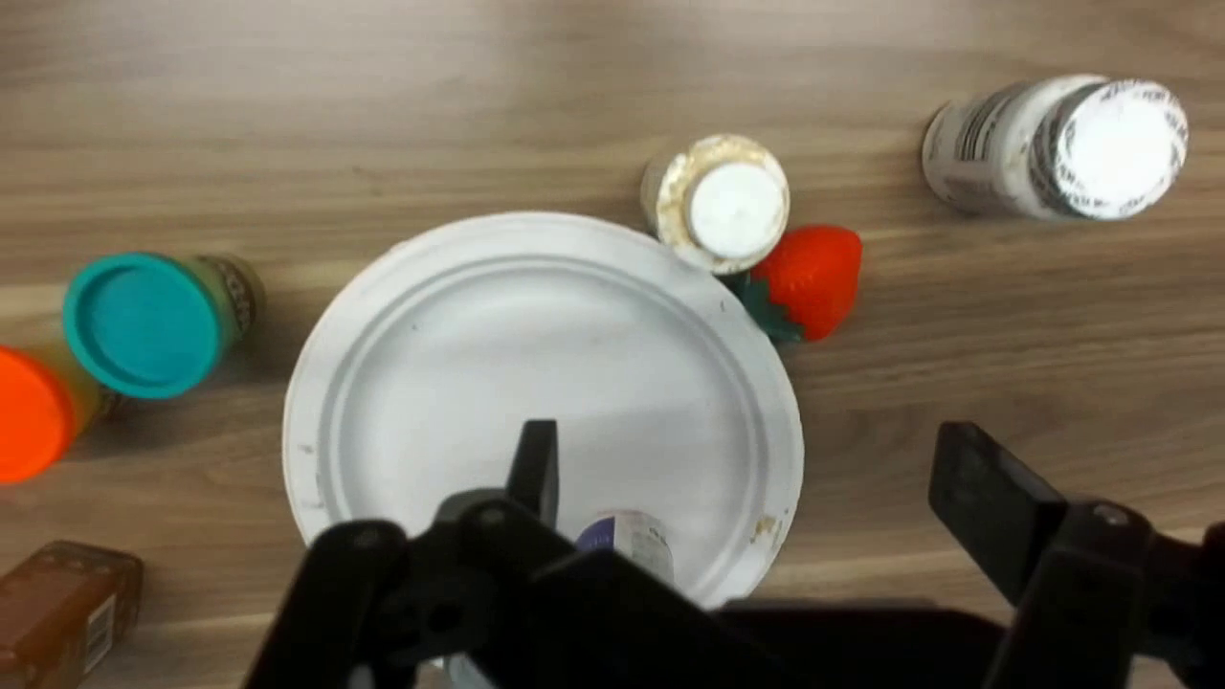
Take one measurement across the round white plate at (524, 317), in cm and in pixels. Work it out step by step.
Physical span ≈ 20.8 cm
Edge pixels: (301, 355), (801, 436)
Apparent span = √((801 - 301)² + (436 - 355)²) = 507 px
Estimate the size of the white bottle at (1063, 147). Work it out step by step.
Physical span ≈ 8.6 cm
Edge pixels: (924, 147), (1186, 147)
Apparent span = 1186 - 924 = 262 px
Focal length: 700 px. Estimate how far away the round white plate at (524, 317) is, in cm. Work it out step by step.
Depth = focal length × physical span / apparent span = 700 × 20.8 / 507 = 28.7 cm
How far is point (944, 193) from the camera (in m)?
0.280
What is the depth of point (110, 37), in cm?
26.5
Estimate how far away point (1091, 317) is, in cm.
30.9
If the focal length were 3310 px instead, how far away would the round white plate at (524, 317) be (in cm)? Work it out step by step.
Depth = focal length × physical span / apparent span = 3310 × 20.8 / 507 = 135.8 cm
